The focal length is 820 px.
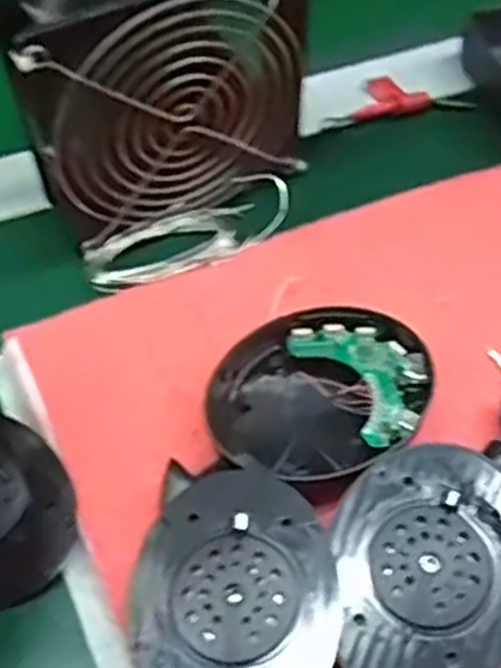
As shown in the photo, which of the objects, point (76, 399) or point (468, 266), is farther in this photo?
point (468, 266)

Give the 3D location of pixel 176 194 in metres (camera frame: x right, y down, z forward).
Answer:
(-0.035, -0.065, 0.390)

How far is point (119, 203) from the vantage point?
37.0 centimetres

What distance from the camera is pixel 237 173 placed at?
39.4cm

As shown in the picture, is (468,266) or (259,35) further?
(468,266)

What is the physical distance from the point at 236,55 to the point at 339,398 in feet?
0.485

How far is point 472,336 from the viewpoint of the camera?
0.362 meters

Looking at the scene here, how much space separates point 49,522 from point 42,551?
0.011 metres

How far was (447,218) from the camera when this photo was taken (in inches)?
15.42

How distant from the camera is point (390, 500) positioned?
288mm

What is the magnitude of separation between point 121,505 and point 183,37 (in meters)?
0.184

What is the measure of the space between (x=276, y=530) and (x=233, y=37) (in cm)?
19.6

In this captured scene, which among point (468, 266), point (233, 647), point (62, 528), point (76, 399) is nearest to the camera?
point (233, 647)

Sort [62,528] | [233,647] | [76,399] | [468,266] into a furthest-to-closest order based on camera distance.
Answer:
[468,266]
[76,399]
[62,528]
[233,647]

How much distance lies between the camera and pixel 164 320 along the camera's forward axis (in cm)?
37.2

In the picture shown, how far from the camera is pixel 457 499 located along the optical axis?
0.285m

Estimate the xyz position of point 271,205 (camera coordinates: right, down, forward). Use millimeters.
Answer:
(10, -61, 395)

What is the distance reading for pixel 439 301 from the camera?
371 millimetres

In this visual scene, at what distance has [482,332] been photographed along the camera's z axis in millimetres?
363

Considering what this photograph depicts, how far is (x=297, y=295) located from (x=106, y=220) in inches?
3.64

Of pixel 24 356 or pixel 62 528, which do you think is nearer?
pixel 62 528

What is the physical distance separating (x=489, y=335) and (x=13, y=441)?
209 millimetres

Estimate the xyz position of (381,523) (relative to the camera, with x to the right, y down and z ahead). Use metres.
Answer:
(0.046, 0.067, 0.284)
